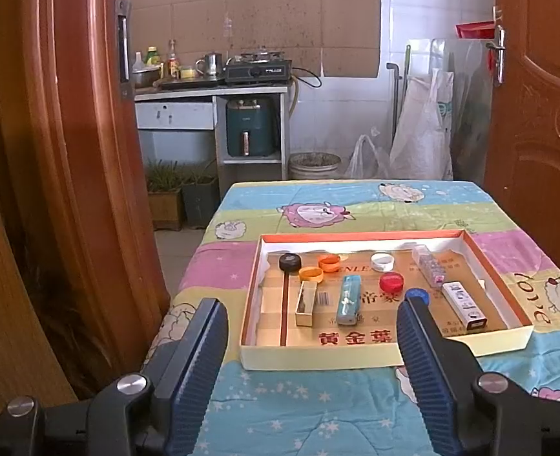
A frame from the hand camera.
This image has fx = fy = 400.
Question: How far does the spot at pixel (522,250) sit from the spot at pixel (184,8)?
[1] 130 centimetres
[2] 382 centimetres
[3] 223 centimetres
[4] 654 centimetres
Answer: 3

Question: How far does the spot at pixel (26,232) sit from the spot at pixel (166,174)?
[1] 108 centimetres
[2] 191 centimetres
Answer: 2

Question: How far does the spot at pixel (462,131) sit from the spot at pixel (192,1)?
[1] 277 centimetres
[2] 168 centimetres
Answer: 2

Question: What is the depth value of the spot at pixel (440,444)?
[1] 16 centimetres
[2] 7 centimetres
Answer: 2

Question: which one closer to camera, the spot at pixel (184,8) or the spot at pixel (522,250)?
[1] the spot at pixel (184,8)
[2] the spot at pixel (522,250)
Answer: 2

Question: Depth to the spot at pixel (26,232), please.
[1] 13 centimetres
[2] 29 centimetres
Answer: 2

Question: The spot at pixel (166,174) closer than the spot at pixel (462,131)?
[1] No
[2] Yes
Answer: 1

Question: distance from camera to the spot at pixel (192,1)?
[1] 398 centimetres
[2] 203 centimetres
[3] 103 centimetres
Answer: 2

